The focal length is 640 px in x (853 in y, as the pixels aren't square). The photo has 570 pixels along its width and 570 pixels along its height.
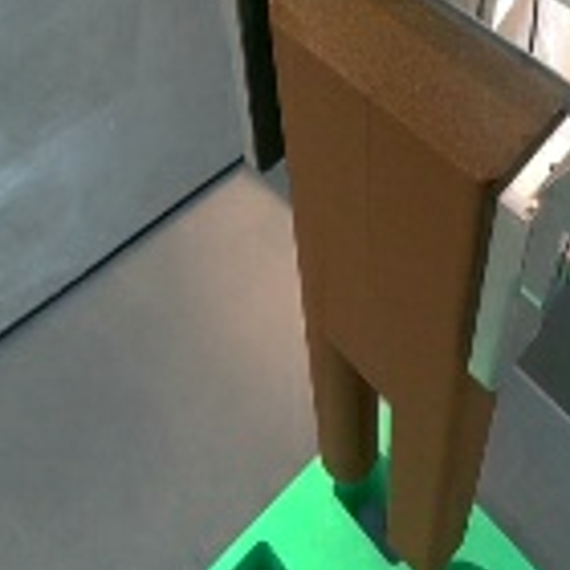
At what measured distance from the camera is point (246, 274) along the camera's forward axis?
0.533 m

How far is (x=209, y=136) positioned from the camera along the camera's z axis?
1.961ft

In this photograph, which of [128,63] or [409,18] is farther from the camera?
[128,63]

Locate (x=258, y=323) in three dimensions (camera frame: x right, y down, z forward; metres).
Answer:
(-0.020, 0.023, 0.503)

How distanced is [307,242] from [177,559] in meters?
0.289

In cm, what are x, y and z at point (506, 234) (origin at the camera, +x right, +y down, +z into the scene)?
(3.8, -0.7, 10.7)

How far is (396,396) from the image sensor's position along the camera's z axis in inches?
6.43

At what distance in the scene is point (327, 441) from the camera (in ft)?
0.740

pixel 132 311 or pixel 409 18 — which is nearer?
pixel 409 18

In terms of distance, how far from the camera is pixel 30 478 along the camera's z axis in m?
0.448

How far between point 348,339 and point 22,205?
0.426 m

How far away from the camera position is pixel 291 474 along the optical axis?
0.431 m

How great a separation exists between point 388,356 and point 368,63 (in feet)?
0.189

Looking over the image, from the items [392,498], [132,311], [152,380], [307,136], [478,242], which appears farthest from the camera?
[132,311]

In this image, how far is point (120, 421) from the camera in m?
0.466

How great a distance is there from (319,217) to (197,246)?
16.10 inches

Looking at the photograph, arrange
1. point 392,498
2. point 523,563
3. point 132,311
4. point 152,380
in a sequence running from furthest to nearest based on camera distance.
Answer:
point 132,311 → point 152,380 → point 523,563 → point 392,498

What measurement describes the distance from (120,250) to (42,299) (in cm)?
6.9

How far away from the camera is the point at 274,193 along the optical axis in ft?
1.909

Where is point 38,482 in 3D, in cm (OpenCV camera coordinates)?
(-16.8, 10.3, 44.5)

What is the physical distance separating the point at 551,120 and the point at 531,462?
352 mm

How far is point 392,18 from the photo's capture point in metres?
0.128

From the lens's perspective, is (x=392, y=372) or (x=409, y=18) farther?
(x=392, y=372)
